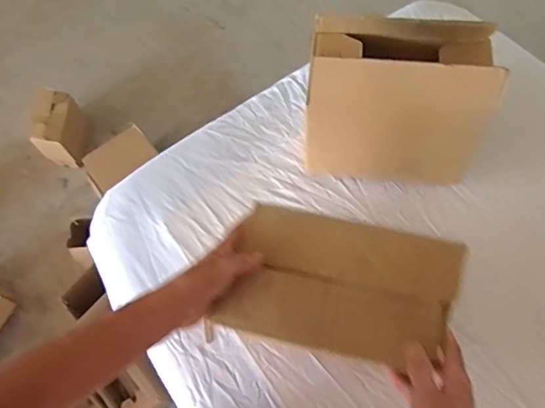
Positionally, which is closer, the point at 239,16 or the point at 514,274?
the point at 514,274

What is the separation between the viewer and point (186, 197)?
769mm

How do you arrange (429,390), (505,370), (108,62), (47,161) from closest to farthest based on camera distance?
1. (429,390)
2. (505,370)
3. (47,161)
4. (108,62)

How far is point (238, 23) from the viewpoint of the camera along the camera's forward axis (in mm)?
1748

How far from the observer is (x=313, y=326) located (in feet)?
1.599

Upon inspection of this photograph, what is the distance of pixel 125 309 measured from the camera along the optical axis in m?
0.435

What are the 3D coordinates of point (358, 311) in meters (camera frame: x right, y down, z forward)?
(0.085, 0.107, 0.482)

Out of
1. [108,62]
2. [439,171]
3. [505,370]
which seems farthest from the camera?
[108,62]

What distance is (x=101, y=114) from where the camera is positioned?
5.334 ft

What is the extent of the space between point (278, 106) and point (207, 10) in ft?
3.701

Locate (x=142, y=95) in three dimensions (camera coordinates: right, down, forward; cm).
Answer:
(-44.7, -37.4, 167.1)

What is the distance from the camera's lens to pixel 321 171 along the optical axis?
0.745 m

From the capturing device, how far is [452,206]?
713mm

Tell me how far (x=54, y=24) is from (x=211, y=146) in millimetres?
1386

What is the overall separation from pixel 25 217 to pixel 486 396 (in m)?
1.411

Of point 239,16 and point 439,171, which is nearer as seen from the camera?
point 439,171

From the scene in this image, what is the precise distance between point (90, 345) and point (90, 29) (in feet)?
5.514

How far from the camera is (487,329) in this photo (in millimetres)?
633

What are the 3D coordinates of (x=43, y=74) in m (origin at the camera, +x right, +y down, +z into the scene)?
(-0.801, -0.454, 1.699)

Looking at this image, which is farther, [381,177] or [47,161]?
[47,161]

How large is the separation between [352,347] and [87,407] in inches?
34.10

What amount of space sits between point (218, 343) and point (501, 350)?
36.6 cm

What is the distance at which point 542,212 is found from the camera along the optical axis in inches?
27.51
